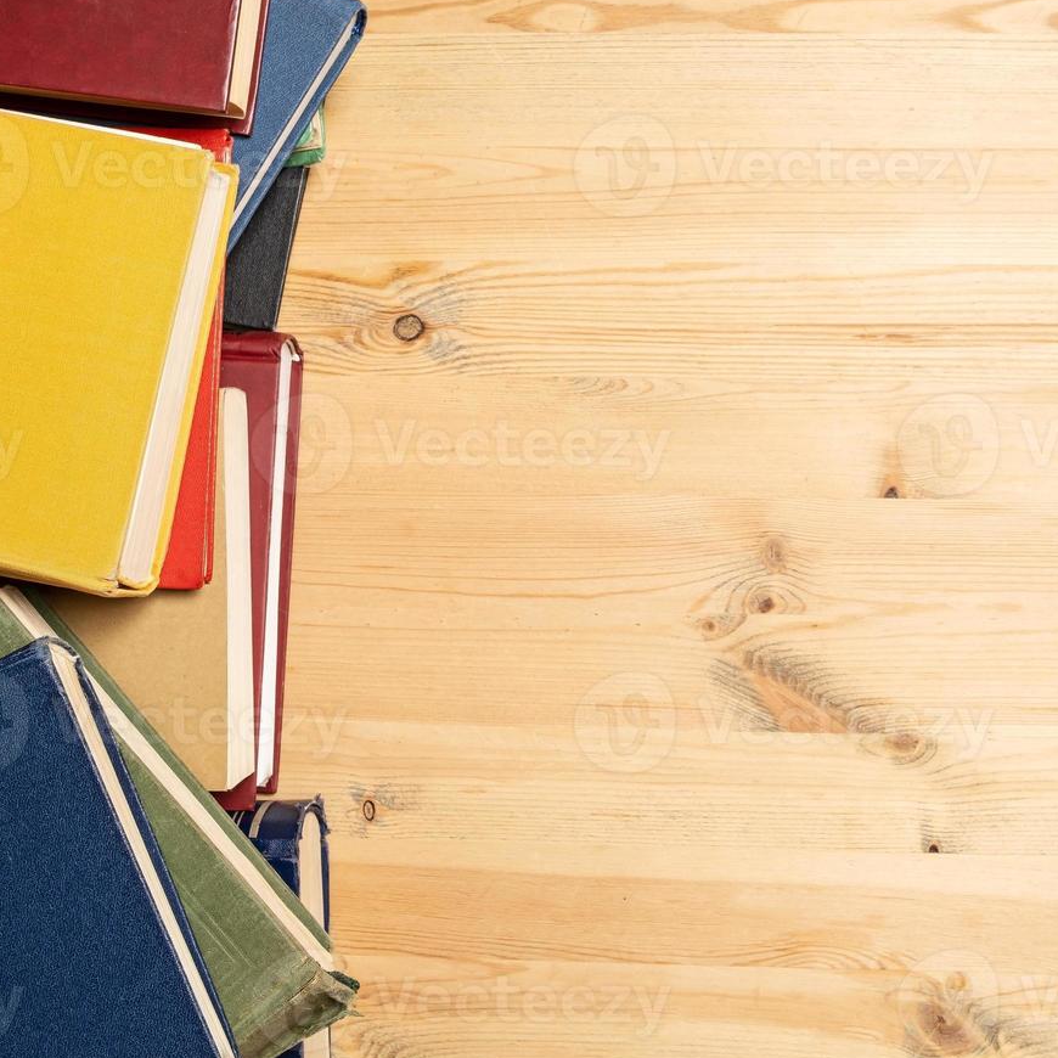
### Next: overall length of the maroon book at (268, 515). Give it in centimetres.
About 20.5 cm.

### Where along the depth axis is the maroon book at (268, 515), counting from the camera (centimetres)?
About 63.1 cm.

